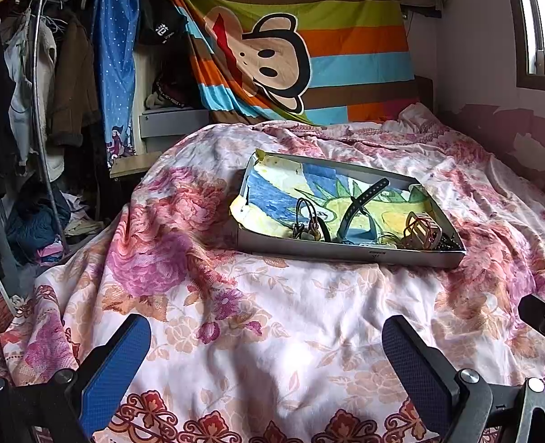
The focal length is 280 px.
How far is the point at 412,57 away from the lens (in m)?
1.582

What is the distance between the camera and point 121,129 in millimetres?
1010

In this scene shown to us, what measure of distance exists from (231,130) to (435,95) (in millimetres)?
1765

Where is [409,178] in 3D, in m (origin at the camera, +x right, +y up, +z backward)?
(0.294, 0.096, -0.545)

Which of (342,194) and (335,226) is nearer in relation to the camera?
(335,226)

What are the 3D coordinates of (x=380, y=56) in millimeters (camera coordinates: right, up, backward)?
(716, 1104, -1511)

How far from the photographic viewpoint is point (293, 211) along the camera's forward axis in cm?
43.9

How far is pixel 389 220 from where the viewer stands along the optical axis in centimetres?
45.3

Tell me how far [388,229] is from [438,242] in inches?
3.52

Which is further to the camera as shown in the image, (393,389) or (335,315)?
(335,315)

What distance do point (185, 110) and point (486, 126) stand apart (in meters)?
1.684

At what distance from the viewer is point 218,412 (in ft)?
0.552

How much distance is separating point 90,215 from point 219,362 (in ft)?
3.930

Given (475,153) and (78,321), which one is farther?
(475,153)

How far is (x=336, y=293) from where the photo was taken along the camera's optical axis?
11.72 inches

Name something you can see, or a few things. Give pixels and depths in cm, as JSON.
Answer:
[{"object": "striped monkey blanket", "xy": [298, 41], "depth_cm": 145.6}, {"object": "dark watch strap", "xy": [357, 206], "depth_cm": 34.4}, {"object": "shallow grey tray", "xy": [344, 254], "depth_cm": 34.9}, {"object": "pink floral bedspread", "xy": [271, 330], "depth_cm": 22.7}]

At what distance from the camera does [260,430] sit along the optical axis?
0.158 metres

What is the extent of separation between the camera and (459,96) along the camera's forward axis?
1431 mm
